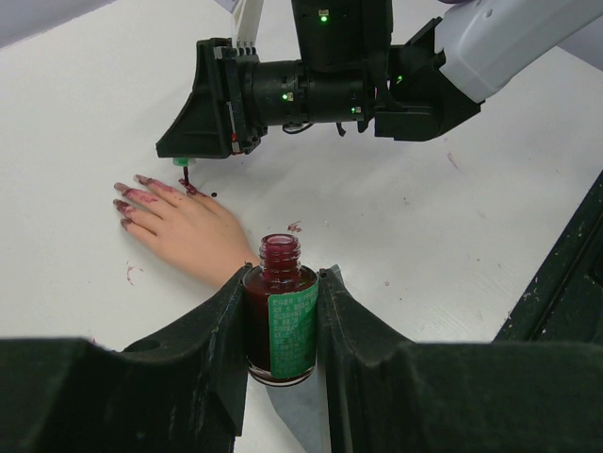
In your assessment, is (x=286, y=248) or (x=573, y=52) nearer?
(x=286, y=248)

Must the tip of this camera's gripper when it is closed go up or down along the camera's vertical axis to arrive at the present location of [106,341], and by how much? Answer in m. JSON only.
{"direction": "down", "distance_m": 0.085}

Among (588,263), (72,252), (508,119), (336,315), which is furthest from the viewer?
(508,119)

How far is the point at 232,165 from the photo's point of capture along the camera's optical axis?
17.53 inches

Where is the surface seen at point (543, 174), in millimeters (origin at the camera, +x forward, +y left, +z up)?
(481, -315, 75)

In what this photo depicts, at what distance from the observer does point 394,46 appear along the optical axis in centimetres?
31.8

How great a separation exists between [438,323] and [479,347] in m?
0.376

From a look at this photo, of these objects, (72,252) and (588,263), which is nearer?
(72,252)

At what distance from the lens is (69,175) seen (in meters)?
0.421

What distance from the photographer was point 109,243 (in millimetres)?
388

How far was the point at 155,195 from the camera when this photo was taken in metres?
0.390

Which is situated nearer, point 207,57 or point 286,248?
point 286,248

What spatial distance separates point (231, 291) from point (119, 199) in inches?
13.63

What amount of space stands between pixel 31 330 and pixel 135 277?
10.1 centimetres

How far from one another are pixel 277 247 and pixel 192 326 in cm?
3.5

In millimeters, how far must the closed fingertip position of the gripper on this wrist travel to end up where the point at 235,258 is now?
202

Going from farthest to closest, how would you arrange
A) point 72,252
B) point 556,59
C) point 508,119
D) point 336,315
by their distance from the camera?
point 556,59, point 508,119, point 72,252, point 336,315

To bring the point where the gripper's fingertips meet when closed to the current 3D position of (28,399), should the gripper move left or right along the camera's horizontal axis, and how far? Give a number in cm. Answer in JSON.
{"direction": "left", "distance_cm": 1.7}

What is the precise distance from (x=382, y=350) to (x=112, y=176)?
0.435m

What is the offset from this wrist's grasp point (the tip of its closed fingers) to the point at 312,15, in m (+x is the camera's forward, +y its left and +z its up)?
(0.104, -0.012, 0.168)

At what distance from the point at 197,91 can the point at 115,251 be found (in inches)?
7.42

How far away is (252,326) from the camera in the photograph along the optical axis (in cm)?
11.6

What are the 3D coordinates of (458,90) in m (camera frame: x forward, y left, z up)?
(0.279, -0.118, 0.107)

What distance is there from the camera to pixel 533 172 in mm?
482

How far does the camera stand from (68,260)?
375 mm

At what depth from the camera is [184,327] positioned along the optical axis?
87 millimetres

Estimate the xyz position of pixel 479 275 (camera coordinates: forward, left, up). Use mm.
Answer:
(407, -194, -49)
